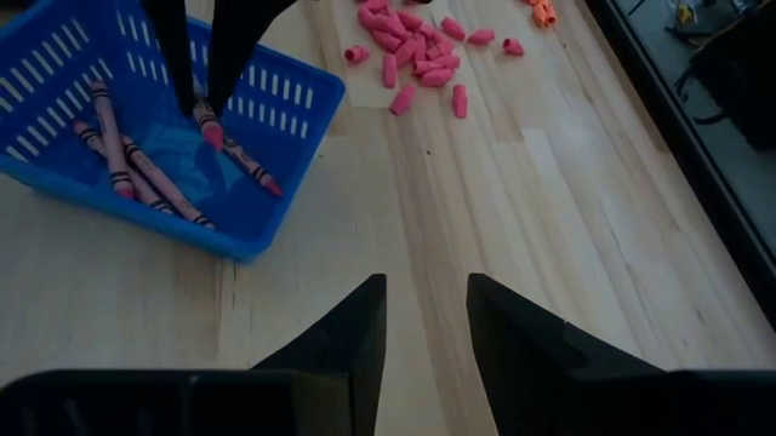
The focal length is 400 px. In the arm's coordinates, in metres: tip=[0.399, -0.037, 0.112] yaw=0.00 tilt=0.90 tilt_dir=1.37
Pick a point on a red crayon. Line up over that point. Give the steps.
Red crayon: pixel (233, 149)
Going straight down, the gripper lands at: (358, 362)
Error right in the image: about -0.083 m
Error up in the image: about 0.115 m
Image right, in the arm's axes = (cos(yaw), sin(yaw)) = (cos(0.00), sin(0.00)) = (1.000, 0.000)
Image up, in the arm's axes = (-sin(yaw), cos(yaw)) = (0.000, 1.000)
Move = error right * image right + error up * image up = -0.083 * (1.000, 0.000) + 0.115 * (0.000, 1.000) = (-0.083, 0.115) m
Target = tip + move = (0.399, -0.037) + (-0.083, 0.115) = (0.316, 0.078) m
Length of the move = sqrt((-0.083)^2 + 0.115^2) = 0.142 m
Lined up before the move (within 0.02 m)? 0.142 >= 0.02, so no
